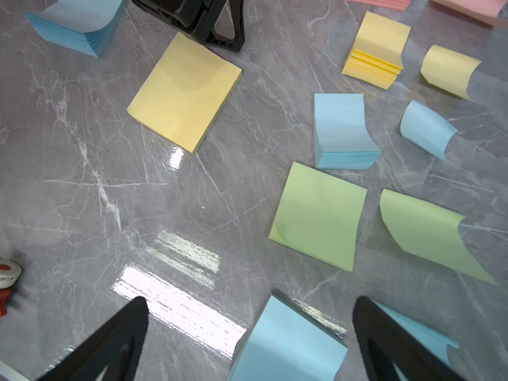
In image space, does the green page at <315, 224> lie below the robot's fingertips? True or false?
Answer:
false
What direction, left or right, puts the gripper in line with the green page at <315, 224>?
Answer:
right
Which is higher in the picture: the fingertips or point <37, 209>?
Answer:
point <37, 209>
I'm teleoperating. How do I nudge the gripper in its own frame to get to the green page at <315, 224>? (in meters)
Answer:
right: 0.059 m, down: 0.032 m, forward: 0.103 m
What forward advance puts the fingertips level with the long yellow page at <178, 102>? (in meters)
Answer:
approx. 0.179 m
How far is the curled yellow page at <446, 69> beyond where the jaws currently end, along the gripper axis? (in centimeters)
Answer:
approx. 20.2 cm
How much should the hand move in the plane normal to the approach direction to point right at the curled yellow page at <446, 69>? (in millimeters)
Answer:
right: 214 mm, up: 90 mm
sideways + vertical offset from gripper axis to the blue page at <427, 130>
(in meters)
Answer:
right: 0.183 m, up: 0.037 m
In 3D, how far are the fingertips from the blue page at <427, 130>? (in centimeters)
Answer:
approx. 24.8 cm
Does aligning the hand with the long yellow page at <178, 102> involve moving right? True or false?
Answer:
false
